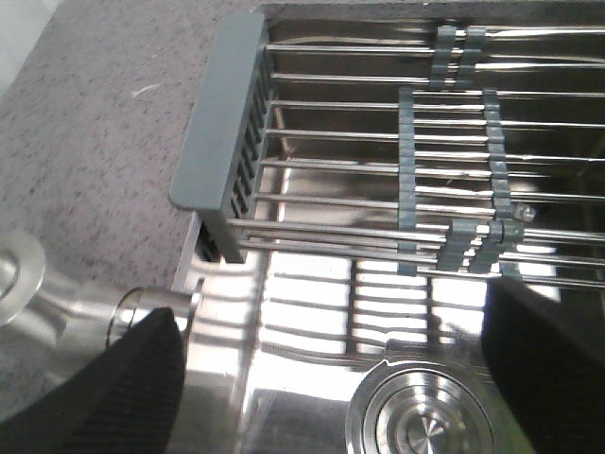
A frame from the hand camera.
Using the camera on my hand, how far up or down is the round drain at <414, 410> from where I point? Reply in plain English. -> Offset is 23.1 centimeters down.
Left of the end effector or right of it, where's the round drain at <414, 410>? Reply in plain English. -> For the round drain at <414, 410>, it's right.
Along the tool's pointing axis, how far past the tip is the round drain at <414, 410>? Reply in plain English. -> That'd be 19.7 centimeters.
